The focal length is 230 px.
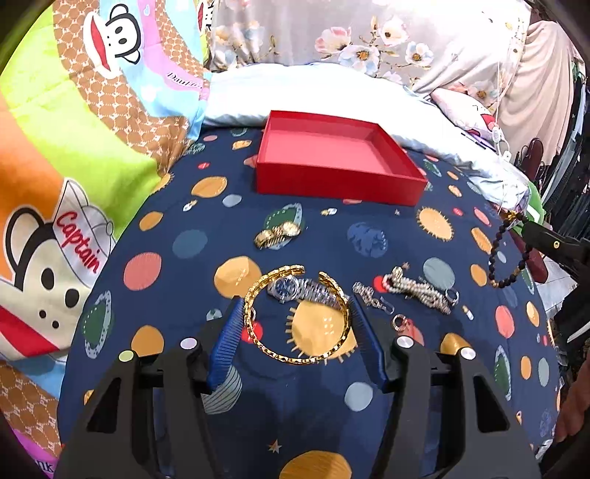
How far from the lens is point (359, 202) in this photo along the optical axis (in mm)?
306

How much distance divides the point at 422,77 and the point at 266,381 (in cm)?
145.8

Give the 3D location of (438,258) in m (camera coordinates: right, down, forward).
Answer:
(0.186, 0.025, 0.252)

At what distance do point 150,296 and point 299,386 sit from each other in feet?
0.517

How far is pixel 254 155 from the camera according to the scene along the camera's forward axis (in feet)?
1.213

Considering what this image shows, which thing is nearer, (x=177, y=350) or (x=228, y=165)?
(x=177, y=350)

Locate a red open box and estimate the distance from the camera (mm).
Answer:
(332, 184), 286 mm

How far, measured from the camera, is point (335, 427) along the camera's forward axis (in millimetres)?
126

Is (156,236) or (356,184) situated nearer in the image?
(156,236)

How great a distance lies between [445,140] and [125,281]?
31.39 inches

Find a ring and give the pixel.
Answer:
[451,294]

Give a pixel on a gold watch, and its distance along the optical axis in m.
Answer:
[277, 234], 0.241 m

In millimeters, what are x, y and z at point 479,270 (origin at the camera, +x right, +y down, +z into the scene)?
(264, 44, 245)

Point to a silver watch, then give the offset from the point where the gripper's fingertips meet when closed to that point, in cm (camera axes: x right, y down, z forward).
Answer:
[295, 289], offset (0.1, 1.0, 7.0)

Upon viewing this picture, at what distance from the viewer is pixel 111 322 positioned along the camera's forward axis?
0.154 m

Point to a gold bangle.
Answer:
(295, 359)

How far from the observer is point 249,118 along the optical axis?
43.0 cm

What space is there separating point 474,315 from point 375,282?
14.2 cm

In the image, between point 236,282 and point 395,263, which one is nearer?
point 236,282

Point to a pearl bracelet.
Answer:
[416, 290]

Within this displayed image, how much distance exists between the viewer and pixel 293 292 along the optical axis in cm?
20.0

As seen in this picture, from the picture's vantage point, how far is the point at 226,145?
396 millimetres

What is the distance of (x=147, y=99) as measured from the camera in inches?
13.18
